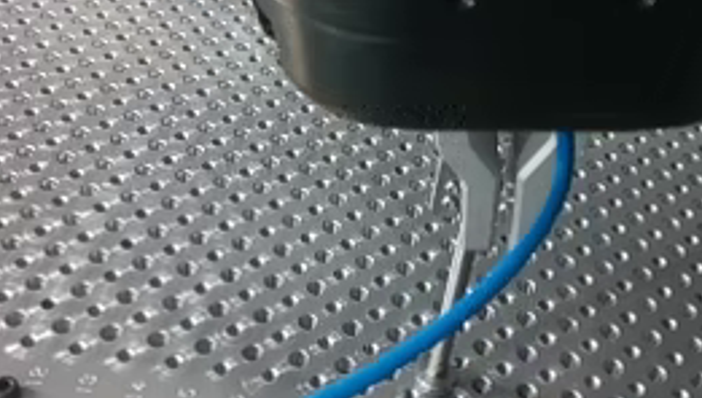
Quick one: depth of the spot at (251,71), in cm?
About 50.0 cm
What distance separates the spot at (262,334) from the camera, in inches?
About 14.4 in
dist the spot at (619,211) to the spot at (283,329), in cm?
About 19.4 cm
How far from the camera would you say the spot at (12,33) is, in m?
About 0.510 m
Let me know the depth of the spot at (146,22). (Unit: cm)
About 52.9 cm
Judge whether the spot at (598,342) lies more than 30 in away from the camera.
No
